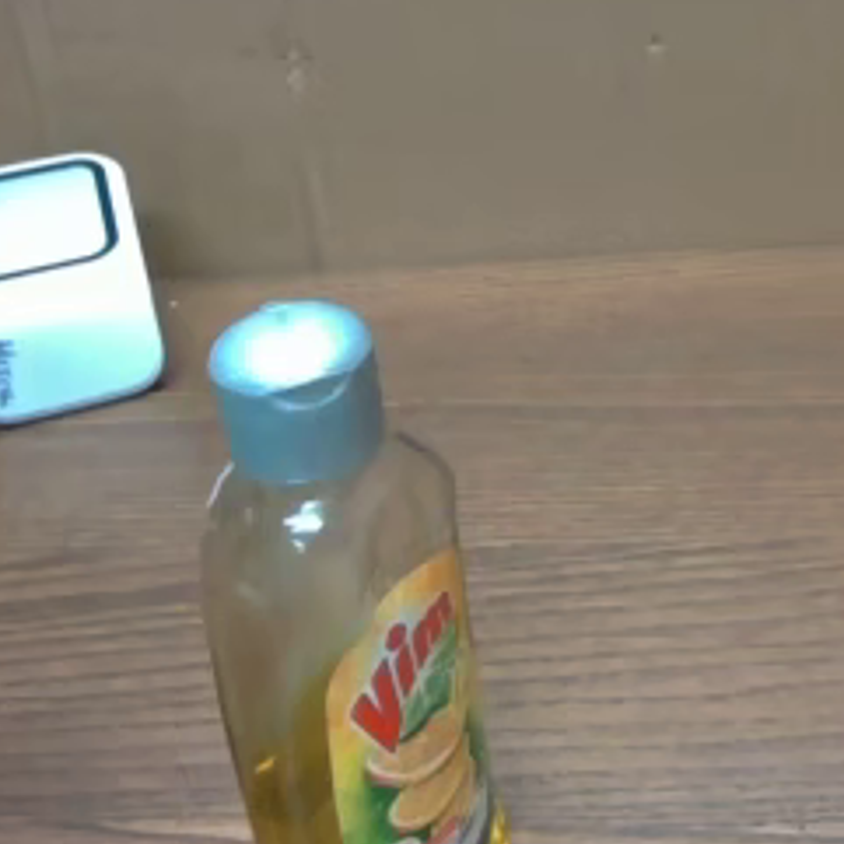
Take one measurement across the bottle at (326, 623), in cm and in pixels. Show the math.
Actual span ~ 5.1 cm
Endpoints: (212, 641), (464, 602)
Apparent span = sqrt((464 - 212)**2 + (641 - 602)**2) = 255 px
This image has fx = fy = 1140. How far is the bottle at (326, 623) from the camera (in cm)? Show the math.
Distance = focal length * actual span / apparent span = 1140 * 5.1 / 255 = 22.8 cm
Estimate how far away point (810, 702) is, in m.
0.331
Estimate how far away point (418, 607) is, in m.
0.227
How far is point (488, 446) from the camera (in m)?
0.474
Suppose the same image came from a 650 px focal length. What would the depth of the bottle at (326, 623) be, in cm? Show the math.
Distance = focal length * actual span / apparent span = 650 * 5.1 / 255 = 13.0 cm
